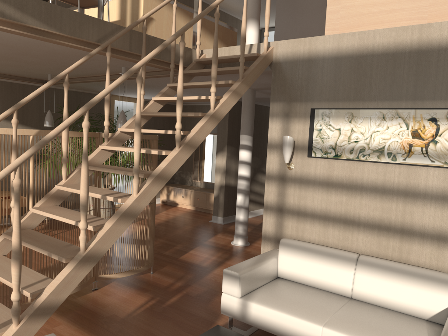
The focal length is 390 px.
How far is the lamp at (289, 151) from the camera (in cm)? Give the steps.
Opposite edges: (288, 135), (288, 169)
Real size ≈ 34.5 cm
Size in the image = 169 - 135 = 34 px
Distance from the camera = focal length * real size / size in the image = 390 * 34.5 / 34 = 395.7 cm
